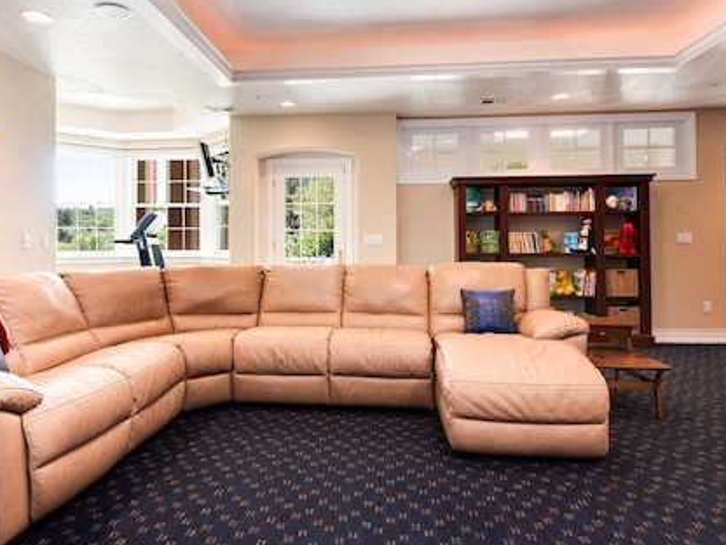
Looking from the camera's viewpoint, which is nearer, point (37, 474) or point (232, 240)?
point (37, 474)

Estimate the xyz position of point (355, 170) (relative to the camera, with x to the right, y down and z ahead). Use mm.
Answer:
(-101, -1186, 5546)

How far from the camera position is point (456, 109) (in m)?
5.22

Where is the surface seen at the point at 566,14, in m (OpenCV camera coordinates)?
(1.50, -1.92, 3.58)

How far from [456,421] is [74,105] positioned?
6.12m

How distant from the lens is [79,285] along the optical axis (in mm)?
3154

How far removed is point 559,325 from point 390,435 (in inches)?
49.3

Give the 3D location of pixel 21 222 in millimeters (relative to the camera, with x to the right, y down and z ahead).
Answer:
(-2814, -416, 3879)

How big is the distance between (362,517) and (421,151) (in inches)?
172

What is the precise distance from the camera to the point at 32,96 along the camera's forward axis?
390cm

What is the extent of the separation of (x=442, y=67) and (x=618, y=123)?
264 centimetres

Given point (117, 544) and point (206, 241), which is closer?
point (117, 544)

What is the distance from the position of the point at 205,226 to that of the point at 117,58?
342cm

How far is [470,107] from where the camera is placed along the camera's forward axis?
5.15 meters

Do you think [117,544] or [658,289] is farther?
[658,289]

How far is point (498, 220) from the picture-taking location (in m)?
5.51

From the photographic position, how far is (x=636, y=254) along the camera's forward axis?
17.5 ft

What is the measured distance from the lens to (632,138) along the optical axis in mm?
5528

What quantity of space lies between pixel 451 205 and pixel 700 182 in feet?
8.88

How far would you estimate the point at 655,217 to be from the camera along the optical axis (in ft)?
18.3

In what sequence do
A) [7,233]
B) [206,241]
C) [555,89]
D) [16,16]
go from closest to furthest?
[16,16] → [7,233] → [555,89] → [206,241]

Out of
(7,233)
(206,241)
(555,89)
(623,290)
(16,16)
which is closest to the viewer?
(16,16)

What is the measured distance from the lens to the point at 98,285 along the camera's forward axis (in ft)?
10.6
